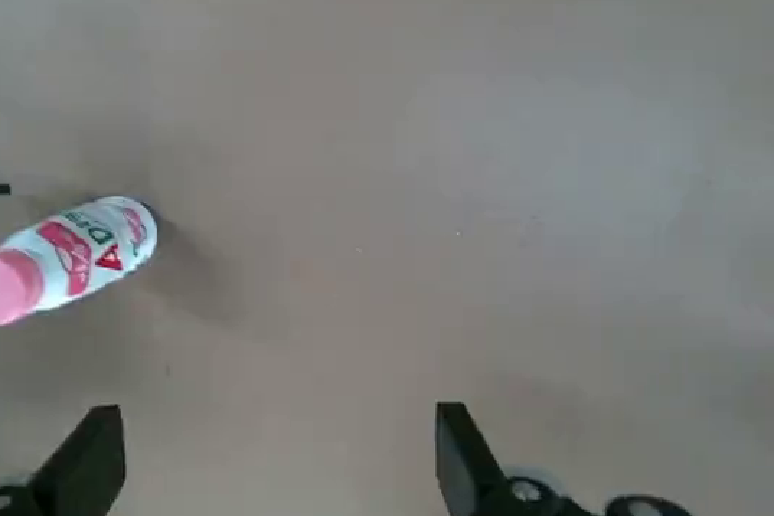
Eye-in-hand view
Q: in the gripper's own frame, how should the end effector translate to align with the pink-red label at (74, 254)?
Options: left by 14 cm, up by 1 cm | right by 14 cm, up by 1 cm
left by 14 cm, up by 1 cm
From the tips of the fingers, how far forward along the approach axis is the pink-red label at (74, 254)?
Options: 19 cm | 79 cm | 39 cm
19 cm
Is the pink cap leftwards compared to the claw?
Options: Yes | No
Yes
How much further along its pointing direction must the tool tip go to reach the level of the pink cap?
Options: 14 cm | 68 cm | 148 cm | 31 cm
14 cm
